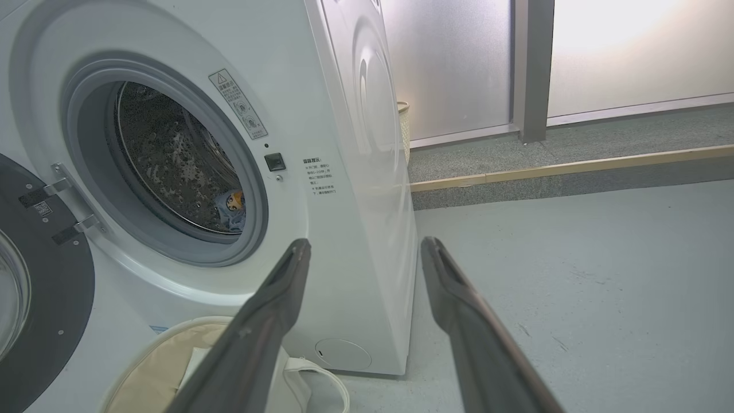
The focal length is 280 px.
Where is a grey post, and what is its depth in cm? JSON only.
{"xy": [530, 69], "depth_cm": 98.1}
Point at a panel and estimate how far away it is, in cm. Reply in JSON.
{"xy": [636, 52], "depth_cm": 96.8}
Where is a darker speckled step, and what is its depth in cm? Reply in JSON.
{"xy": [573, 143], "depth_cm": 102.7}
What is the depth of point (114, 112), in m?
0.459
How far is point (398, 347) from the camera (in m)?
0.513
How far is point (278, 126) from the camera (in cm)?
32.7
